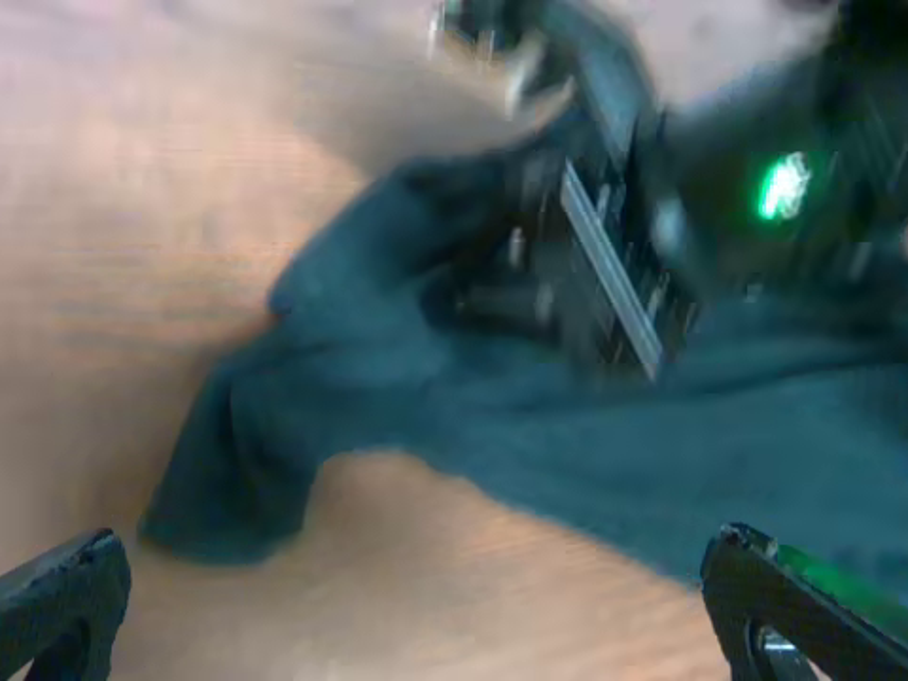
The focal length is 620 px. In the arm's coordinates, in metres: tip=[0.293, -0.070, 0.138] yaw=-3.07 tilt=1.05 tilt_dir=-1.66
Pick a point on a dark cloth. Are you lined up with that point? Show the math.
Dark cloth: pixel (823, 426)
Where the gripper would land, going straight down: (301, 658)
Error right in the image ≈ 0.278 m
Error up in the image ≈ 0.123 m
Image right, in the arm's axes = (cos(yaw), sin(yaw)) = (cos(-3.07), sin(-3.07)) = (-0.997, -0.072)
Image up, in the arm's axes = (-sin(yaw), cos(yaw)) = (0.072, -0.997)
Move = error right · image right + error up · image up = 0.278 · (-0.997, -0.072) + 0.123 · (0.072, -0.997) = (-0.268, -0.143) m
New position = tip + move = (0.293, -0.070) + (-0.268, -0.143) = (0.025, -0.213) m
Length of the move = √((-0.268)² + (-0.143)²) = 0.304 m
Lined up (within 0.02 m)? 0.304 ≥ 0.02, so no
